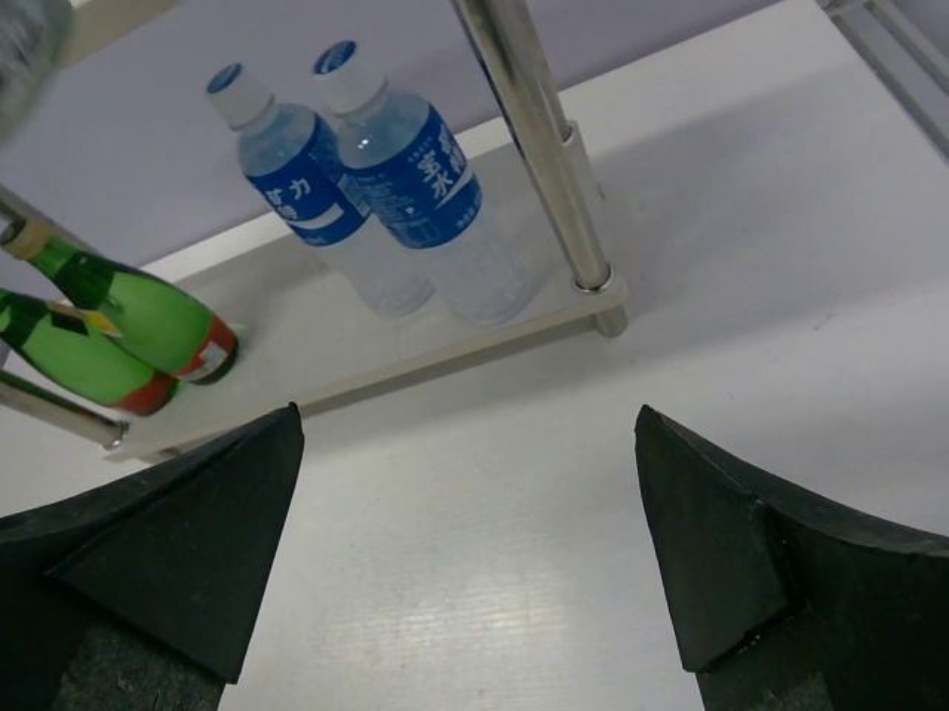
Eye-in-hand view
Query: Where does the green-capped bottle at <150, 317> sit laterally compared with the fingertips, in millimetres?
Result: 260 mm left
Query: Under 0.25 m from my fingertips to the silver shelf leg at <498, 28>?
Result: yep
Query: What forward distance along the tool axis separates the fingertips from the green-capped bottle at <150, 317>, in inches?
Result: 9.0 in
